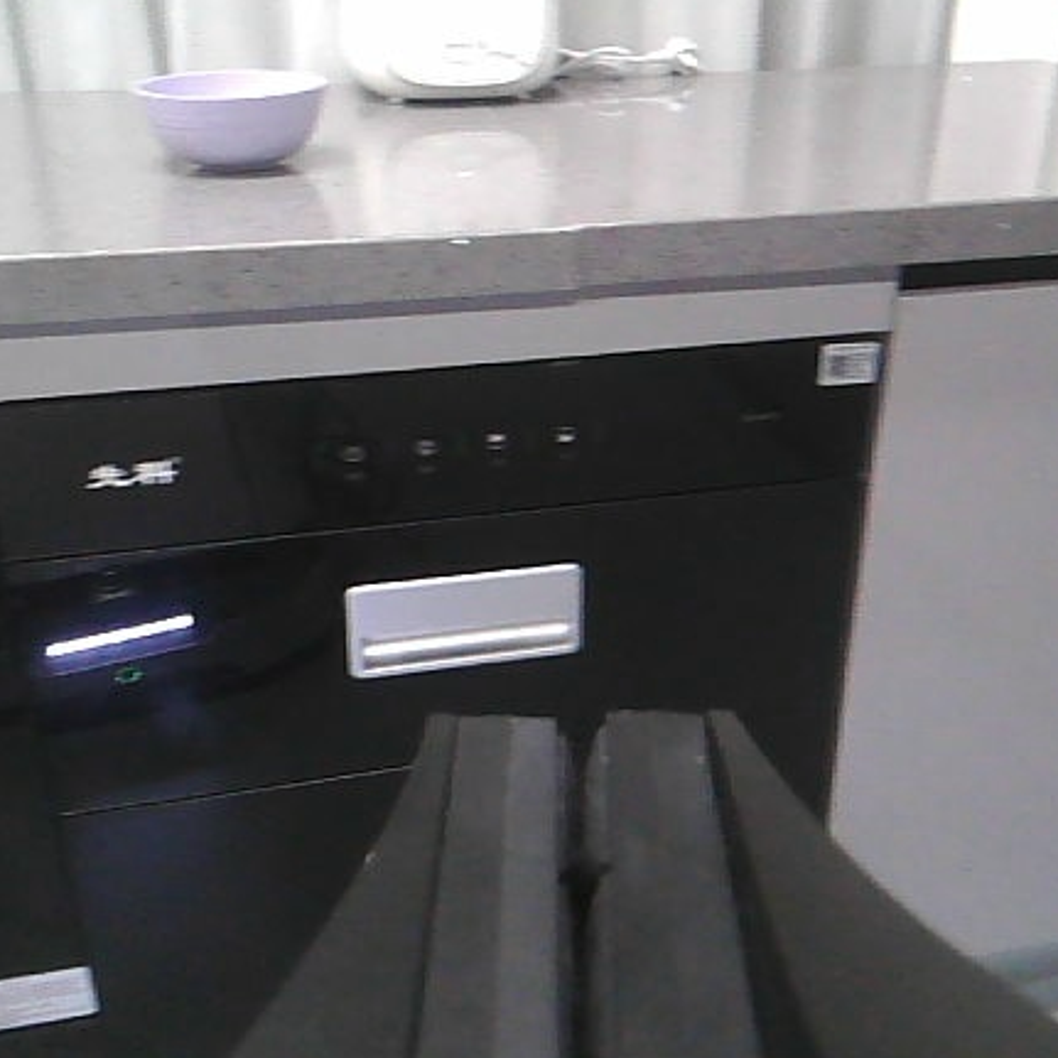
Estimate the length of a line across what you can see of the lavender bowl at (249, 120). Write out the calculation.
Real size ≈ 11.3 cm
Edges: (148, 120), (315, 120)
Size in pixels = 315 - 148 = 167 px
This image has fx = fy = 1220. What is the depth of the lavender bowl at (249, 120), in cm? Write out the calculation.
Distance from the camera = focal length × real size / size in pixels = 1220 × 11.3 / 167 = 82.6 cm
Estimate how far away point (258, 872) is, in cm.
92.8
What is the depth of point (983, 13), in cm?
138.7
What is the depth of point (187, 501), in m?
0.784
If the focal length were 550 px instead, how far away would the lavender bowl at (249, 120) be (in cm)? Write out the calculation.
Distance from the camera = focal length × real size / size in pixels = 550 × 11.3 / 167 = 37.2 cm
